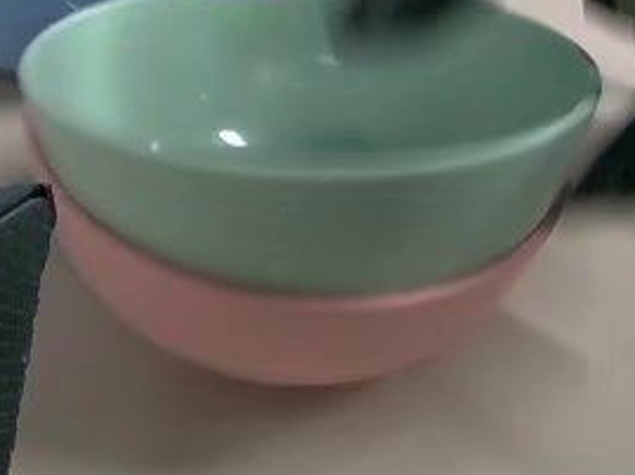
> is the point at x=22, y=204 nearer to camera compared to the pink bowl at x=286, y=322
Answer in JSON.
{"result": true}
> What distance is the point at x=90, y=270 from the camera at in cm? Answer in JSON.
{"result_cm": 20.5}
> Between the pink bowl at x=286, y=322 and the point at x=83, y=124, what's the distance in cm? Answer in JSON.
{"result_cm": 5.7}
> What distance is there between the point at x=423, y=206 and the point at x=22, y=204 in cm? Answer in JSON.
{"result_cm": 9.8}
